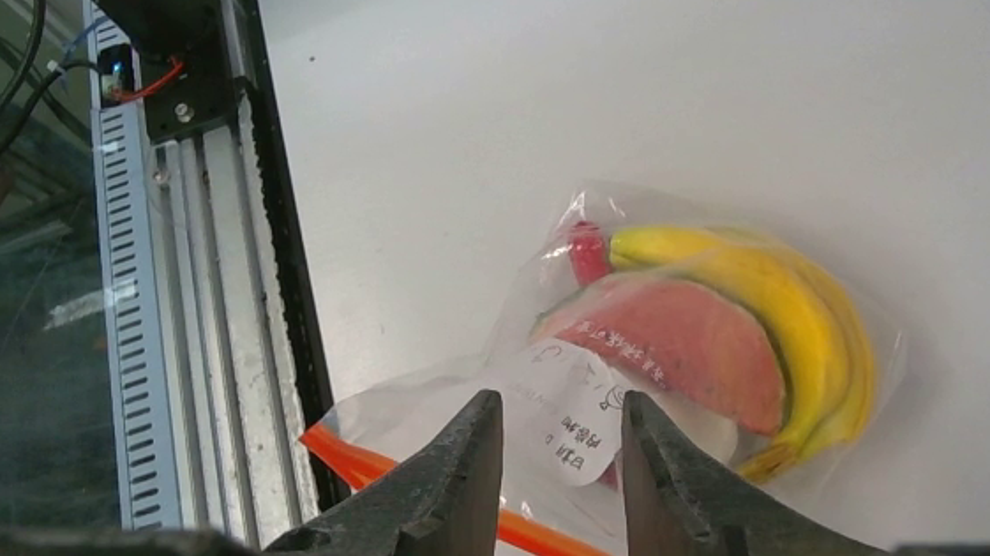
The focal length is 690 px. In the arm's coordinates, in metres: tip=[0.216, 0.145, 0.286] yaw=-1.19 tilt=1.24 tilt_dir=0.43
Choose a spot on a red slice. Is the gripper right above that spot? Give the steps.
Red slice: pixel (659, 327)
Where the gripper would land: (630, 511)
Offset right in the picture ≈ 0.022 m
Offset up in the picture ≈ 0.093 m
Picture right, in the arm's axes = (cos(yaw), sin(yaw)) = (cos(-1.19), sin(-1.19)) = (0.372, -0.928)
Picture up, in the arm's axes = (-sin(yaw), cos(yaw)) = (0.928, 0.372)
Move = offset right × picture right + offset up × picture up = 0.022 × (0.372, -0.928) + 0.093 × (0.928, 0.372) = (0.094, 0.014) m
New position = tip + move = (0.216, 0.145) + (0.094, 0.014) = (0.310, 0.159) m
Distance to move = √(0.094² + 0.014²) = 0.095 m
Lined up (within 0.02 m)? 0.095 ≥ 0.02, so no
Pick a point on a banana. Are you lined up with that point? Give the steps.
Banana: pixel (757, 274)
Where the gripper would land: (630, 511)
Offset right in the picture ≈ 0.076 m
Offset up in the picture ≈ 0.115 m
Picture right, in the arm's axes = (cos(yaw), sin(yaw)) = (cos(-1.19), sin(-1.19)) = (0.372, -0.928)
Picture up, in the arm's axes = (-sin(yaw), cos(yaw)) = (0.928, 0.372)
Move = offset right × picture right + offset up × picture up = 0.076 × (0.372, -0.928) + 0.115 × (0.928, 0.372) = (0.135, -0.028) m
New position = tip + move = (0.216, 0.145) + (0.135, -0.028) = (0.351, 0.117) m
Distance to move = √(0.135² + (-0.028)²) = 0.138 m
Lined up (within 0.02 m)? 0.138 ≥ 0.02, so no
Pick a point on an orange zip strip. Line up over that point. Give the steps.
Orange zip strip: pixel (357, 466)
Where the gripper would land: (630, 511)
Offset right in the picture ≈ -0.113 m
Offset up in the picture ≈ 0.010 m
Picture right, in the arm's axes = (cos(yaw), sin(yaw)) = (cos(-1.19), sin(-1.19)) = (0.372, -0.928)
Picture up, in the arm's axes = (-sin(yaw), cos(yaw)) = (0.928, 0.372)
Move = offset right × picture right + offset up × picture up = -0.113 × (0.372, -0.928) + 0.010 × (0.928, 0.372) = (-0.033, 0.109) m
New position = tip + move = (0.216, 0.145) + (-0.033, 0.109) = (0.183, 0.254) m
Distance to move = √((-0.033)² + 0.109²) = 0.114 m
Lined up before moving (within 0.02 m)? 0.114 ≥ 0.02, so no
